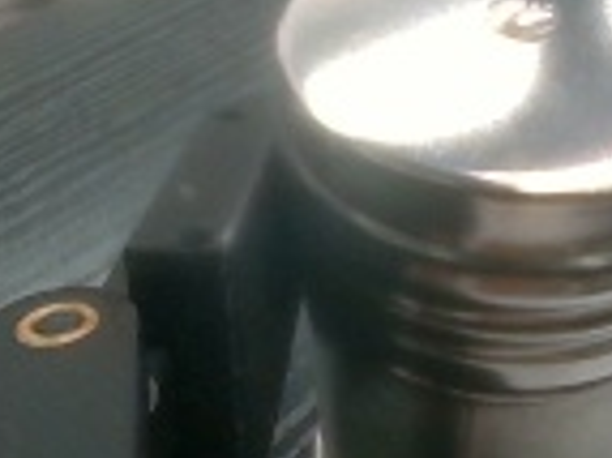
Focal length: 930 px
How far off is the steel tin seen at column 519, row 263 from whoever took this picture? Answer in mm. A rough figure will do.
61
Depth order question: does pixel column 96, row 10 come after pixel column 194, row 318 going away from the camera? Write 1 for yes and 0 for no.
1
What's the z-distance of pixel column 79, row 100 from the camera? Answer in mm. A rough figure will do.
202
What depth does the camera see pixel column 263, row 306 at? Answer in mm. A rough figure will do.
82
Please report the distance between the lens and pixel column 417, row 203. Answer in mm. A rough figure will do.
61
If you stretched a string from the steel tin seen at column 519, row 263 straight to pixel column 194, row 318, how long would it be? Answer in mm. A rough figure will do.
27
